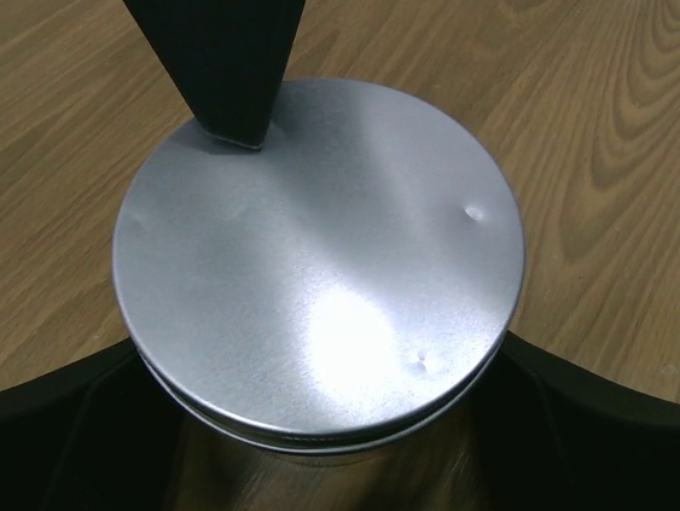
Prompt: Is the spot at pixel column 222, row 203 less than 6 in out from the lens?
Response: Yep

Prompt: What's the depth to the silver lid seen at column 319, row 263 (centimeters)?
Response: 9.0 cm

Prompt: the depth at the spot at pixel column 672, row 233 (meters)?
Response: 0.166 m

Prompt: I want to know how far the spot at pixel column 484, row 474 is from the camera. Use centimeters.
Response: 12.3 cm

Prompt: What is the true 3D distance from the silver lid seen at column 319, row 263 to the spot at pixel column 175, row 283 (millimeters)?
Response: 27 mm

